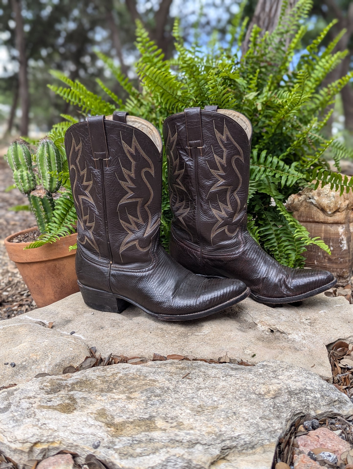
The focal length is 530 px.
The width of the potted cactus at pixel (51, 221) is 145 millimeters.
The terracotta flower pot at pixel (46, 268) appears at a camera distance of 1042 millimeters.
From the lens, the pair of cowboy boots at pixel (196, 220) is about 983 millimeters away.
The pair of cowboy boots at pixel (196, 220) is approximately 485 millimeters in width.
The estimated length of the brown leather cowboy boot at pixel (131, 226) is 382 millimeters.
